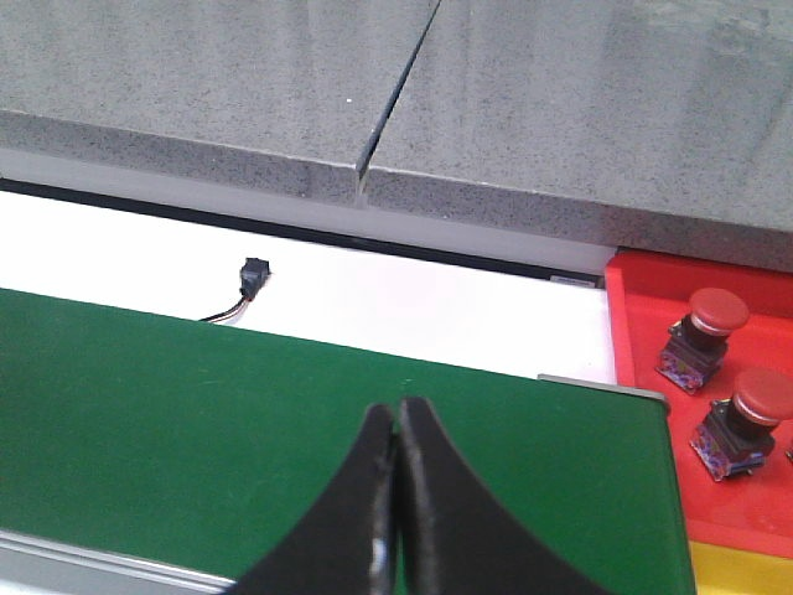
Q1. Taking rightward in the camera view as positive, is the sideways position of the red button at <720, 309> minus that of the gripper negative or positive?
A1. Positive

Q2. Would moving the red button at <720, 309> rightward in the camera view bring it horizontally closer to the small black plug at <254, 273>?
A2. No

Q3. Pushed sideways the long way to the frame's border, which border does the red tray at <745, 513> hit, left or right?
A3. Left

